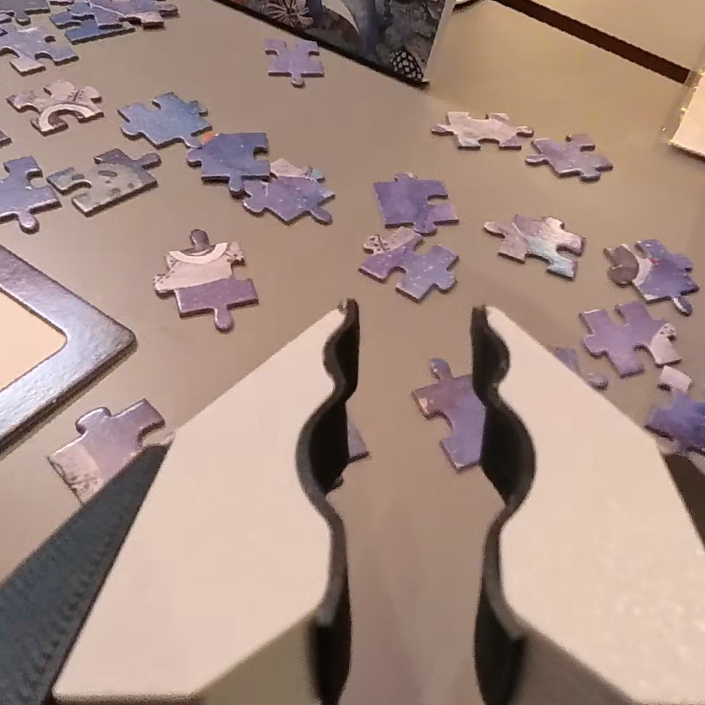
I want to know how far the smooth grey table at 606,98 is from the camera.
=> Somewhere near 352 mm.
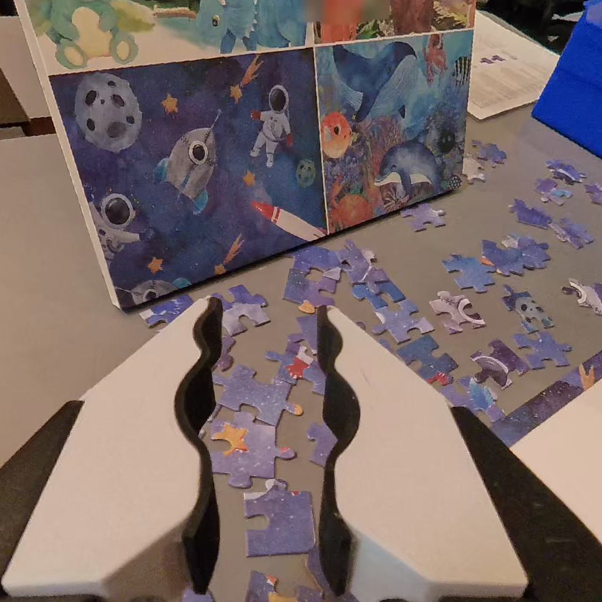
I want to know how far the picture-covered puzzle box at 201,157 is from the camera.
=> Somewhere near 276 mm.
